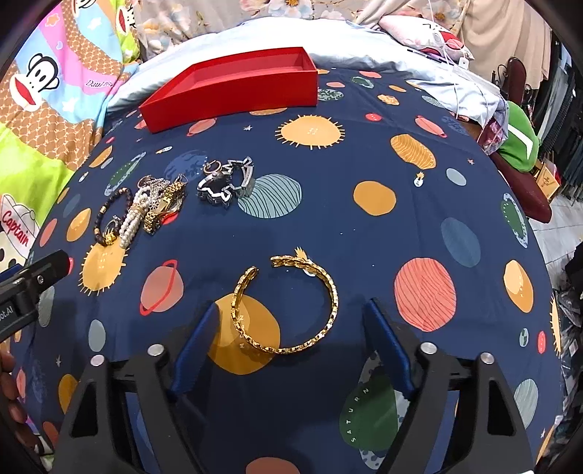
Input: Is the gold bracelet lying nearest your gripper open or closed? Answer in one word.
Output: Open
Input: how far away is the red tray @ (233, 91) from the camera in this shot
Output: Maybe 21.9 centimetres.
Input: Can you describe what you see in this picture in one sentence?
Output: Several pieces of jewellery and a red box sit on a dark blue surface patterned with colourful dots and suns, with black gripper fingers in the foreground.
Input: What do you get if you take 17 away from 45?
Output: Twenty-eight (28)
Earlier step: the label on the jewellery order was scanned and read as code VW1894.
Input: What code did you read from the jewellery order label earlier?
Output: The code on the label was VW1894.
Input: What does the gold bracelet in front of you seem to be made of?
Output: Gold-coloured metal
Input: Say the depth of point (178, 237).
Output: Approximately 15.5 centimetres.
